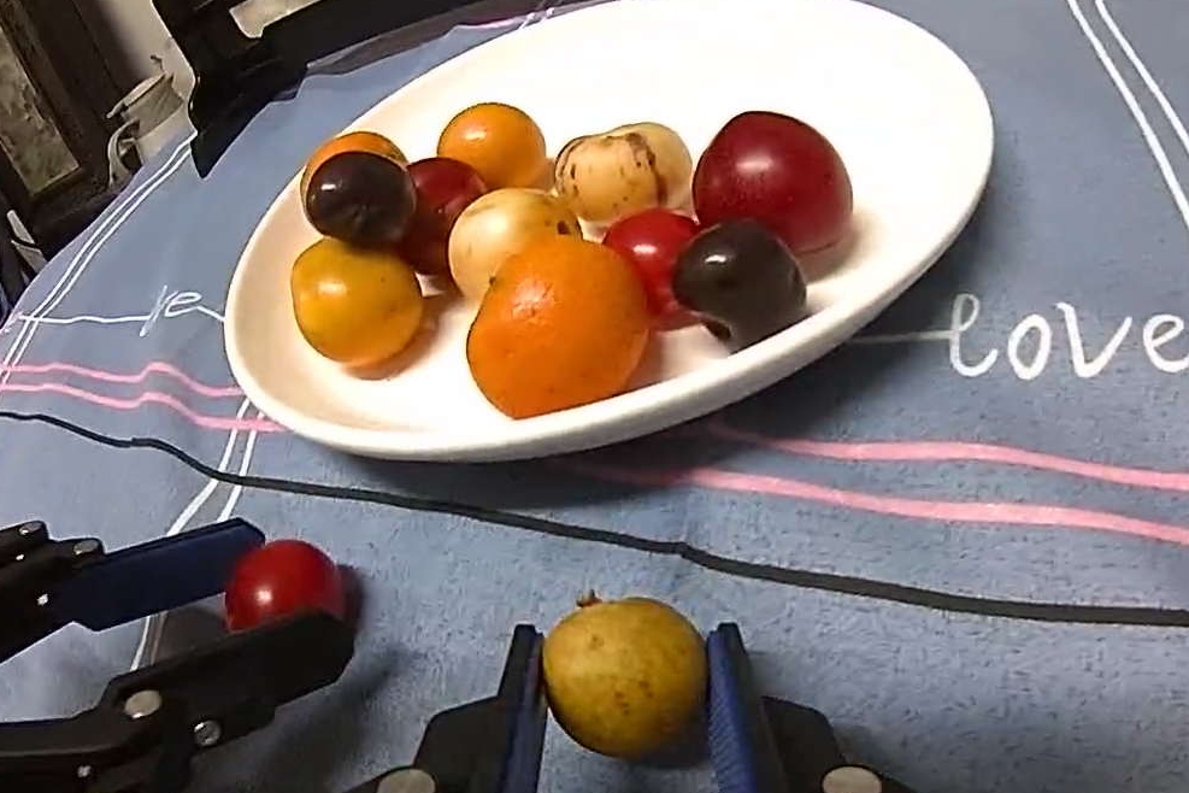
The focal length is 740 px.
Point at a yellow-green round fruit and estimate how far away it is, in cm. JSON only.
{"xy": [624, 665], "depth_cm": 10.6}
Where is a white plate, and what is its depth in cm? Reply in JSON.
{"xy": [698, 57], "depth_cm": 27.1}
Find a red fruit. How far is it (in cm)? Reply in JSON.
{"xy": [771, 171], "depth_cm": 16.8}
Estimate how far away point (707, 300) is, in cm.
16.0
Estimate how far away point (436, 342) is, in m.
0.216
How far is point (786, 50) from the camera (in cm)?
25.0
